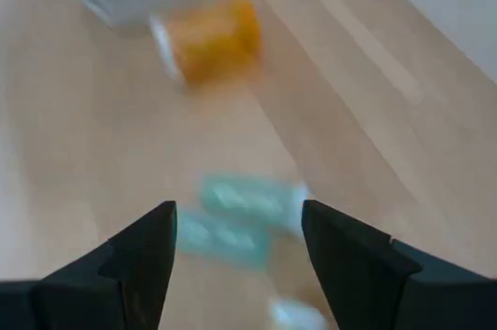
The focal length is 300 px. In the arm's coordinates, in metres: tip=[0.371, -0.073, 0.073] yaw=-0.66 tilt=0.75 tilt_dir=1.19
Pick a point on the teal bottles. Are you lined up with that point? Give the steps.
Teal bottles: pixel (241, 213)
Where the gripper would land if it went straight down: (266, 236)
Error right in the picture ≈ -0.014 m
Error up in the picture ≈ 0.013 m
Picture right, in the arm's axes = (cos(yaw), sin(yaw)) = (cos(-0.66), sin(-0.66)) = (0.790, -0.613)
Picture up, in the arm's axes = (-sin(yaw), cos(yaw)) = (0.613, 0.790)
Move = error right · picture right + error up · picture up = -0.014 · (0.790, -0.613) + 0.013 · (0.613, 0.790) = (-0.003, 0.019) m
Goal = tip + move = (0.371, -0.073) + (-0.003, 0.019) = (0.368, -0.054) m
Length of the move = √((-0.003)² + 0.019²) = 0.019 m
Lined up (within 0.02 m)? 0.019 < 0.02, so yes
